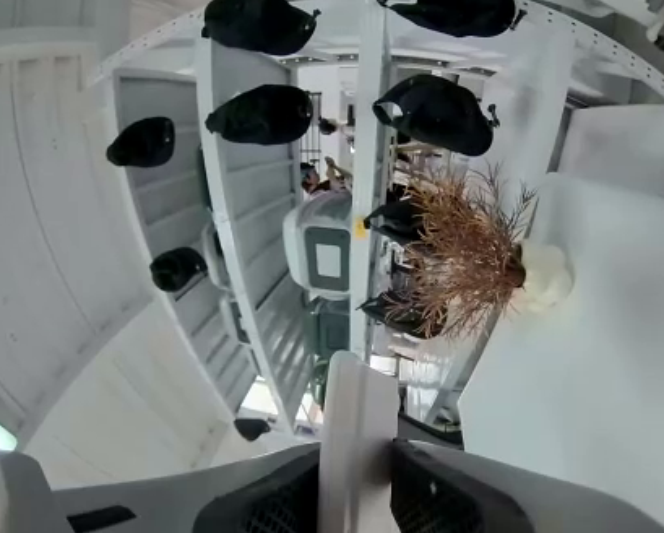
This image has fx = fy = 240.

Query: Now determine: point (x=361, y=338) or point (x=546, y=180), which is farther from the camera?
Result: point (x=361, y=338)
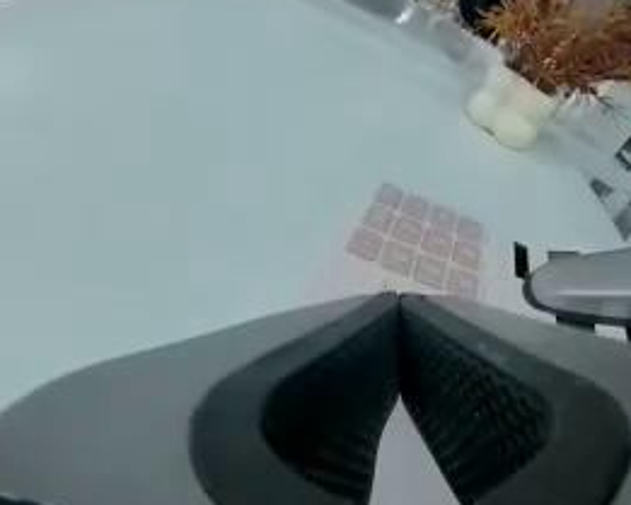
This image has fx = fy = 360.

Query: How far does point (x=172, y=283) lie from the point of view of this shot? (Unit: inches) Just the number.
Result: 6.3
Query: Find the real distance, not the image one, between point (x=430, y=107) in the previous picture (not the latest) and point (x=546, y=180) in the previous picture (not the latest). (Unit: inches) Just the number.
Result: 9.7
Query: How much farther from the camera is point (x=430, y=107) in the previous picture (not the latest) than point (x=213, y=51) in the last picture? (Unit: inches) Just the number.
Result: 5.5
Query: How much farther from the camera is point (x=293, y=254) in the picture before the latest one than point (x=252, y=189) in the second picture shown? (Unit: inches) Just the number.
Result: 24.5
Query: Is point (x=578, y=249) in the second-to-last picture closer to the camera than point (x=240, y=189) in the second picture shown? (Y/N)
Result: N
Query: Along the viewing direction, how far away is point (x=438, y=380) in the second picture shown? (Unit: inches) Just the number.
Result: 4.0
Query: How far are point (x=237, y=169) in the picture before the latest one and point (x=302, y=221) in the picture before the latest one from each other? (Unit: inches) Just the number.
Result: 11.1
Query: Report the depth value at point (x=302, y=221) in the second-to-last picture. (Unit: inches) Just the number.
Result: 29.8
